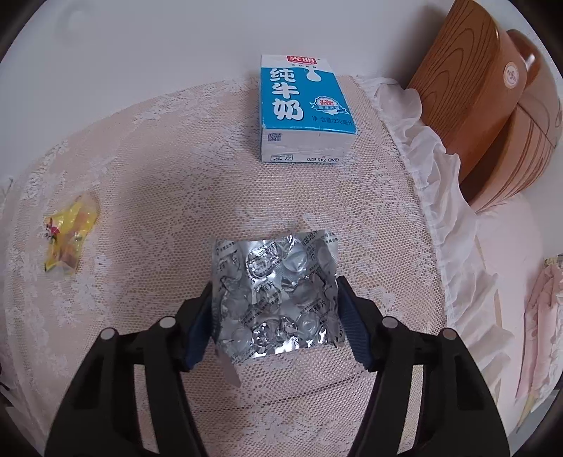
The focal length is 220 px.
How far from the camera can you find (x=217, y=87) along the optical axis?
183mm

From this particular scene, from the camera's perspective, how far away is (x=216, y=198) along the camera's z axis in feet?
0.478

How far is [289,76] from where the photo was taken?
0.451 ft

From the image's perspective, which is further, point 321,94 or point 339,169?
point 339,169

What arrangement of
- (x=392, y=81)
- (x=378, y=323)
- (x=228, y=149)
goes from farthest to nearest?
(x=392, y=81) > (x=228, y=149) > (x=378, y=323)

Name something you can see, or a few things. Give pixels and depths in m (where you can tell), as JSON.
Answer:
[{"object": "blue milk carton", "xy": [303, 109], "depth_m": 0.126}, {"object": "yellow candy wrapper", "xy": [69, 236]}, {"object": "lace-covered table", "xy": [169, 169]}, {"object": "crumpled silver blister pack", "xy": [278, 267], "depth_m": 0.111}]

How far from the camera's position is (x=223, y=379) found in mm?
109

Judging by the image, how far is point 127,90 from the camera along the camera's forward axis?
0.497 ft

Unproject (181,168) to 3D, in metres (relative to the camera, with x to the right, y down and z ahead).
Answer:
(-0.074, -0.047, 0.151)

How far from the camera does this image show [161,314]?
0.389ft

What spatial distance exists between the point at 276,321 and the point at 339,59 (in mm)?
265

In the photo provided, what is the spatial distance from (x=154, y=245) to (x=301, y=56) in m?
0.230

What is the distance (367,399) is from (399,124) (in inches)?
9.82

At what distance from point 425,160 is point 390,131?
0.151 ft

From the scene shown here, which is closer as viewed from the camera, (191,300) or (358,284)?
(191,300)

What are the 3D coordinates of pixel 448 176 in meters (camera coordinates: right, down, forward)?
(0.163, -0.050, 0.155)

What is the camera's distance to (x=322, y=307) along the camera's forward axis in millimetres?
107

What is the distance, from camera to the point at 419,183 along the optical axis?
0.162 meters
